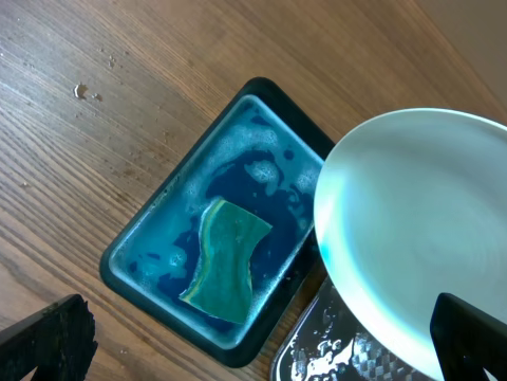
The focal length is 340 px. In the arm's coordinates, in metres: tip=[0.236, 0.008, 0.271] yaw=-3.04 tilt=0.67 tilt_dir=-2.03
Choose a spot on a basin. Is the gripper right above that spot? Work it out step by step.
Basin: at (150, 238)
Where the gripper would land: (153, 247)
Gap right in the image ≈ -0.003 m
Gap up in the image ≈ 0.009 m
Image right, in the arm's axes = (cos(yaw), sin(yaw)) = (cos(-3.04), sin(-3.04)) = (-0.995, -0.101)
Image up, in the arm's axes = (-sin(yaw), cos(yaw)) = (0.101, -0.995)
Move = gap right × image right + gap up × image up = -0.003 × (-0.995, -0.101) + 0.009 × (0.101, -0.995) = (0.004, -0.009) m
Goal = tip + move = (0.236, 0.008) + (0.004, -0.009) = (0.240, -0.001) m
Length of the move = √(0.004² + (-0.009)²) = 0.010 m
Lined up (within 0.02 m)? 0.010 < 0.02, so yes
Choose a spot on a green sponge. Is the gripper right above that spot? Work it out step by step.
Green sponge: at (227, 262)
Where the gripper would land: (153, 247)
Gap right in the image ≈ 0.080 m
Gap up in the image ≈ -0.017 m
Image right, in the arm's axes = (cos(yaw), sin(yaw)) = (cos(-3.04), sin(-3.04)) = (-0.995, -0.101)
Image up, in the arm's axes = (-sin(yaw), cos(yaw)) = (0.101, -0.995)
Move = gap right × image right + gap up × image up = 0.080 × (-0.995, -0.101) + (-0.017) × (0.101, -0.995) = (-0.081, 0.009) m
Goal = tip + move = (0.236, 0.008) + (-0.081, 0.009) = (0.155, 0.017) m
Length of the move = √((-0.081)² + 0.009²) = 0.081 m
Lined up (within 0.02 m)? 0.081 ≥ 0.02, so no
